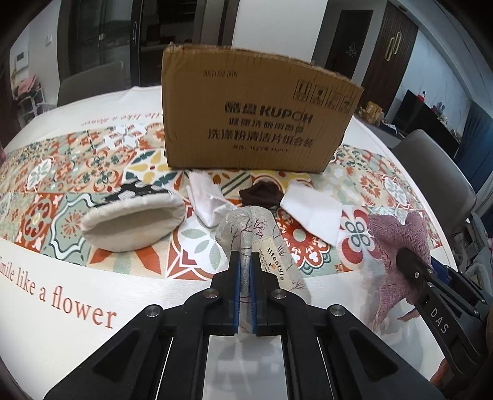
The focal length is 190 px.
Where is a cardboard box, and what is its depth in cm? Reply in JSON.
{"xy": [256, 114], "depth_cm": 18.7}
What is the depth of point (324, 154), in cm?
24.3
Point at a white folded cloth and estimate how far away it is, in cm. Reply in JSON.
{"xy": [311, 212], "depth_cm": 21.4}
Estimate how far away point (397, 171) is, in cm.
36.9
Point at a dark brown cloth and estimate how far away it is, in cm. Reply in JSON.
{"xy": [259, 194], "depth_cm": 21.5}
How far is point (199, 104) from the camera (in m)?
0.17
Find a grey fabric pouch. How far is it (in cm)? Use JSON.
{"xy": [250, 234], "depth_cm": 12.7}
